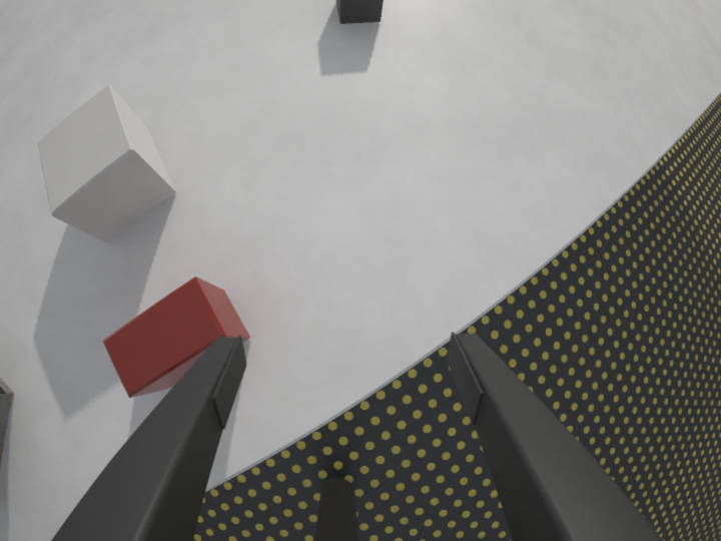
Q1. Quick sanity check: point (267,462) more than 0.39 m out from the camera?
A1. yep

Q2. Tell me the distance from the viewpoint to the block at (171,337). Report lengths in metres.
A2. 0.142

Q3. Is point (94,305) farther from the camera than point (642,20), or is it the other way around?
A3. point (642,20)

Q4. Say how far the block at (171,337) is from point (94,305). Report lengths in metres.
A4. 0.094

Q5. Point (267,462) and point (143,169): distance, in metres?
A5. 0.909

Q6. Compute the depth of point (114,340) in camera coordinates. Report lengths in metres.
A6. 0.140

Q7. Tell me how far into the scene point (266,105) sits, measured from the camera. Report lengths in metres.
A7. 0.215

